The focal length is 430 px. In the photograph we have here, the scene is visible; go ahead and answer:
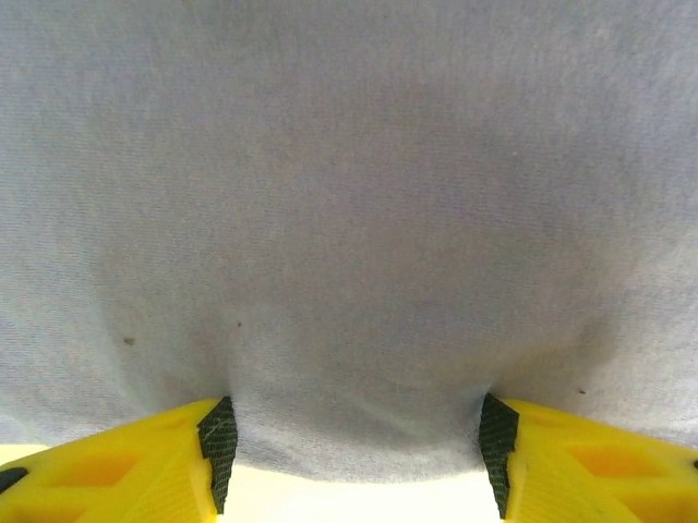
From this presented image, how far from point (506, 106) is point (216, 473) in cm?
8.5

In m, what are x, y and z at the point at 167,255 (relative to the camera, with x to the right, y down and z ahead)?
(-0.036, -0.001, 0.084)

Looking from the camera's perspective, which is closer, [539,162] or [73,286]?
[539,162]

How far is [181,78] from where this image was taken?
0.070 meters

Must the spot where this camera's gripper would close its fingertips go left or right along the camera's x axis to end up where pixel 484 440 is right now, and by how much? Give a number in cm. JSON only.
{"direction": "right", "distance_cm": 2.8}

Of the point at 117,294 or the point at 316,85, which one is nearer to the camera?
the point at 316,85

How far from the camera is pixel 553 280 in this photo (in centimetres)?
7.7

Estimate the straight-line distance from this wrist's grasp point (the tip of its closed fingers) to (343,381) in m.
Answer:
0.009

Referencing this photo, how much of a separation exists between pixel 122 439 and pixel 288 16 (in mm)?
74

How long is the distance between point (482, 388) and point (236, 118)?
71 mm

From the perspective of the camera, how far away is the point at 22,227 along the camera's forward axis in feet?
0.279

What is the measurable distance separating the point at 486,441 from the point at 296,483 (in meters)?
0.049

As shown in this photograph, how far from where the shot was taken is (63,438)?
0.360 ft

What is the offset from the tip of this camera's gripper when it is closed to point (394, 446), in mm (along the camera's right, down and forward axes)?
(9, 8, 5)

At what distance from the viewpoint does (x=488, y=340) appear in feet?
0.276

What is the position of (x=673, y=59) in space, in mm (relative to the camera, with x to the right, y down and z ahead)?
(47, -29, 61)

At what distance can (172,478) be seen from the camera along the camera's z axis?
6.6 centimetres

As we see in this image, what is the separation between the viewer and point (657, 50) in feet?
0.200

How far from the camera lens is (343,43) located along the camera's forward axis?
65mm

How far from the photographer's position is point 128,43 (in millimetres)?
69

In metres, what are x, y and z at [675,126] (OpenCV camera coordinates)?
(0.050, -0.020, 0.065)

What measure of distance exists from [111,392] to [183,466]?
4.3 centimetres

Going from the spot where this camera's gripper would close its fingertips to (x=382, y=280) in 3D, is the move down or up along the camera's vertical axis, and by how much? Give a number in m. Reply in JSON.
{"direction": "up", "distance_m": 0.031}

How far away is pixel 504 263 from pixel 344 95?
0.040m

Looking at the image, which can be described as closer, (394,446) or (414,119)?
(414,119)
